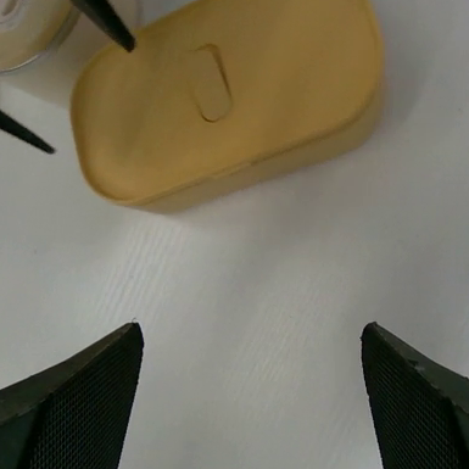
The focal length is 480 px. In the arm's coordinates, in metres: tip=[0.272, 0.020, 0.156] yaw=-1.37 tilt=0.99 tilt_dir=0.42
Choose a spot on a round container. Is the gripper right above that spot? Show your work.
Round container: at (5, 9)
Spot straight below the gripper: (328, 320)
Offset right in the image ≈ -0.190 m
Offset up in the image ≈ 0.193 m
Image right, in the arm's axes = (cos(yaw), sin(yaw)) = (cos(-1.37), sin(-1.37)) = (0.199, -0.980)
Image up, in the arm's axes = (-sin(yaw), cos(yaw)) = (0.980, 0.199)
Move = offset right × image right + offset up × image up = -0.190 × (0.199, -0.980) + 0.193 × (0.980, 0.199) = (0.151, 0.225) m
Goal = tip + move = (0.272, 0.020) + (0.151, 0.225) = (0.423, 0.245) m
Length of the move = √(0.151² + 0.225²) = 0.271 m
Lined up (within 0.02 m)? 0.271 ≥ 0.02, so no
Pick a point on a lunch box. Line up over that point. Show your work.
Lunch box: at (230, 88)
Spot straight below the gripper: (328, 320)
Offset right in the image ≈ -0.044 m
Offset up in the image ≈ 0.128 m
Image right, in the arm's axes = (cos(yaw), sin(yaw)) = (cos(-1.37), sin(-1.37)) = (0.199, -0.980)
Image up, in the arm's axes = (-sin(yaw), cos(yaw)) = (0.980, 0.199)
Move = offset right × image right + offset up × image up = -0.044 × (0.199, -0.980) + 0.128 × (0.980, 0.199) = (0.117, 0.069) m
Goal = tip + move = (0.272, 0.020) + (0.117, 0.069) = (0.389, 0.089) m
Length of the move = √(0.117² + 0.069²) = 0.136 m
Already lined up (within 0.02 m)? 0.136 ≥ 0.02, so no
